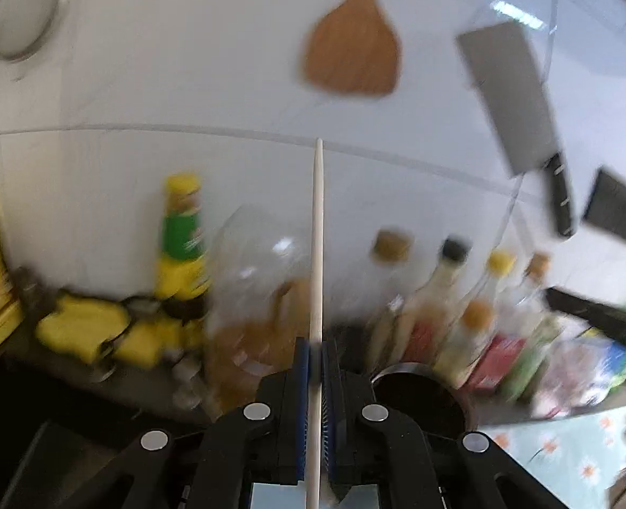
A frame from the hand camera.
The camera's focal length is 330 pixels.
<question>In terms of distance from the camera, by what margin does the floral cloth located at [563, 453] exceed the round metal holder located at [419, 395]? Use inches. Answer in JSON.</question>
<answer>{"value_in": 2.1}</answer>
<question>What depth would a depth sensor at the camera report for the surface at [50, 422]? Use inches. Answer in JSON.</question>
<answer>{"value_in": 16.2}</answer>
<question>Estimate the camera's range to the bottles located at [451, 304]. Use inches. Answer in JSON.</question>
<answer>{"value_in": 13.8}</answer>
<question>Depth to the pale chopstick located at [316, 251], please. Use inches. Answer in JSON.</question>
<answer>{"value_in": 5.7}</answer>
<question>If I'm looking through this camera, how far away is the surface at [452, 341]? Use inches. Answer in JSON.</question>
<answer>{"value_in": 13.0}</answer>
